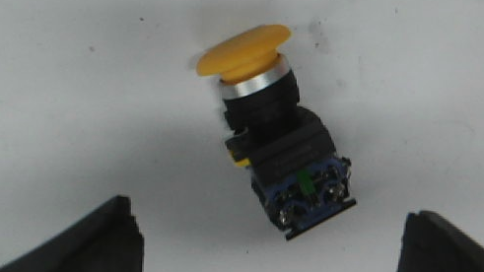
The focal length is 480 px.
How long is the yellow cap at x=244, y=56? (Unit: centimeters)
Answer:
3.5 cm.
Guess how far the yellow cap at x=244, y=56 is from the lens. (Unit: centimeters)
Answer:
17.5 cm.
